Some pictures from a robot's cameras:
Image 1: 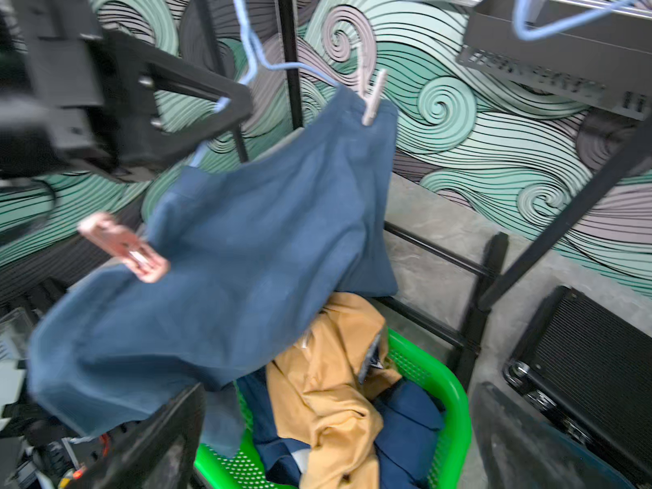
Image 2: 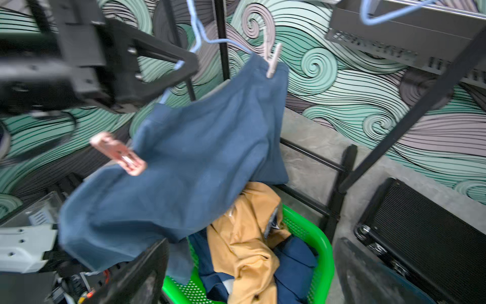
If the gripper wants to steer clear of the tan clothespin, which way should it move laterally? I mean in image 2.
right
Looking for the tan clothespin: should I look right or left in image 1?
left
